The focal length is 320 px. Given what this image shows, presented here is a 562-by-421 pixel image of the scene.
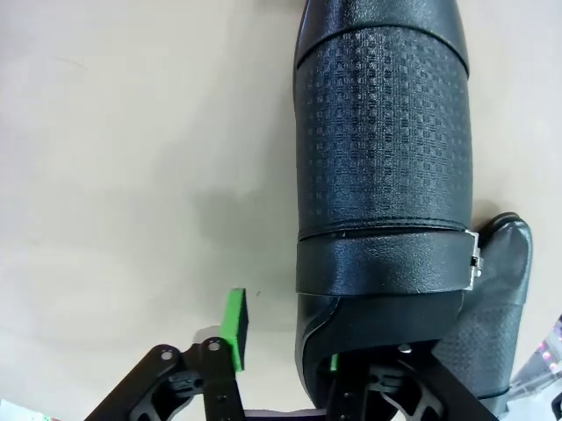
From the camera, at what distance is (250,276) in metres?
0.210

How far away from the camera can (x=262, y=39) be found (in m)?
0.138

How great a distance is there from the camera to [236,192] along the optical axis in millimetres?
179

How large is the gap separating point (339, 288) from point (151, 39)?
0.144m

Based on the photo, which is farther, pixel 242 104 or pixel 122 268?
pixel 122 268

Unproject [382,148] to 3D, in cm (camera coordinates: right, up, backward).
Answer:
(3.5, 2.3, -10.4)

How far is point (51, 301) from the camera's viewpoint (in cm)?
21.9

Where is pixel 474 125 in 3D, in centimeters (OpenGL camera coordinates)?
(11.7, 5.5, -16.2)

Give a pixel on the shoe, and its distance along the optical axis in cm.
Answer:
[382, 159], 10.4 cm

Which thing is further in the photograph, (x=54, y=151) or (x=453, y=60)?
(x=54, y=151)

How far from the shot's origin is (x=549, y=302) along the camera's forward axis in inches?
10.17

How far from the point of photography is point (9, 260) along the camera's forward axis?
0.647 feet

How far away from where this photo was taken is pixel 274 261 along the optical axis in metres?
0.205

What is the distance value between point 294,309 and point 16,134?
0.231 metres

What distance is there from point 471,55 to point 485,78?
0.017m

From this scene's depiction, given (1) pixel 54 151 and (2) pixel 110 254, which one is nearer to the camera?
(1) pixel 54 151

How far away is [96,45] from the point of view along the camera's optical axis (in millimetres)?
130

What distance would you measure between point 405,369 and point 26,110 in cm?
23.1
